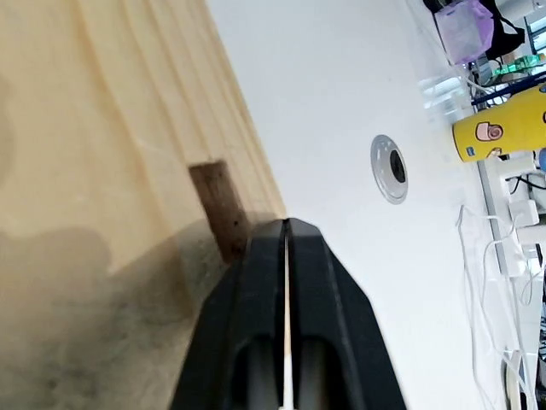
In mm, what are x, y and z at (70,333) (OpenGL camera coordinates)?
(-55, -30, -68)

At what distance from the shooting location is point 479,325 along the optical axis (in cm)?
31.5

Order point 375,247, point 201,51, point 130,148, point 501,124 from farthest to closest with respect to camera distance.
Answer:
point 501,124, point 375,247, point 201,51, point 130,148

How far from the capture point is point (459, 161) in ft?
1.272

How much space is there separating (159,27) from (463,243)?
1.223 feet

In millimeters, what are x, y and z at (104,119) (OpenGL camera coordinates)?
(-54, 31, -81)

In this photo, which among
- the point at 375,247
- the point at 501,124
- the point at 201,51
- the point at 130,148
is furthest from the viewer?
the point at 501,124

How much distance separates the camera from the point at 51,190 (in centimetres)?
7.0

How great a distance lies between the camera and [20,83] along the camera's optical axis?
0.220 feet

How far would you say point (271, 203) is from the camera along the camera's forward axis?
0.118 m

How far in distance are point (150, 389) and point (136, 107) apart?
0.090m

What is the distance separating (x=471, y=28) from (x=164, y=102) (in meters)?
0.592

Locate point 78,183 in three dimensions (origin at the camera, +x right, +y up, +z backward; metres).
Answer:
(-0.057, 0.010, -0.074)

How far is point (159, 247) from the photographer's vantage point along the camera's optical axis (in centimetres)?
8.5

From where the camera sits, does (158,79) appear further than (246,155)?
No

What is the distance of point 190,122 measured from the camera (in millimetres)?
100

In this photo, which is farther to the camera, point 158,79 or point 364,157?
point 364,157

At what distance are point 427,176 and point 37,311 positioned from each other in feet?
1.032

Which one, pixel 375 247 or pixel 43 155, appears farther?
pixel 375 247

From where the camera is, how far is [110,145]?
3.19 inches

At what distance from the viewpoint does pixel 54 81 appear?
7.2 cm

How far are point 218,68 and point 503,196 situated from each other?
1.829 ft

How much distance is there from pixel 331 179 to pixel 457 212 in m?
0.265
